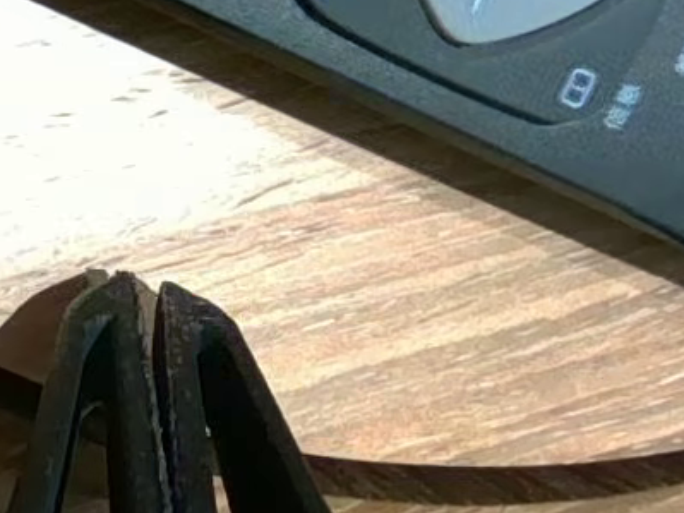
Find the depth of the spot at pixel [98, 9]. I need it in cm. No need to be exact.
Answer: 13 centimetres
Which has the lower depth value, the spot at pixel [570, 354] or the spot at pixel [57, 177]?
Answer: the spot at pixel [57, 177]
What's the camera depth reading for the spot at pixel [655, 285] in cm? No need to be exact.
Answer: 16 centimetres
